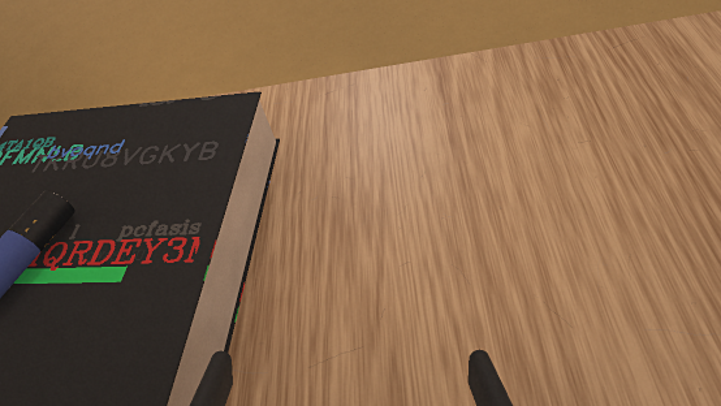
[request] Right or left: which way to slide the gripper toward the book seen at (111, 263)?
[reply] left
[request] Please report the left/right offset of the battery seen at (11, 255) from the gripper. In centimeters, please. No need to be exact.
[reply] left by 12
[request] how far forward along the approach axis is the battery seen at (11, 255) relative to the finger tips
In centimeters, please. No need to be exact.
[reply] 5
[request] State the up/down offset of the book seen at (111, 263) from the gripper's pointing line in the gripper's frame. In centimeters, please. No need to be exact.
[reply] up by 1
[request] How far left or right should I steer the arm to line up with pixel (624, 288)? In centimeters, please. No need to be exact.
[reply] right by 10
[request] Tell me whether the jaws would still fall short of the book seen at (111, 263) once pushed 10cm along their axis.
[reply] No
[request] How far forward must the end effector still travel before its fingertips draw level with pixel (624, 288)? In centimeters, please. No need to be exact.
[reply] 4
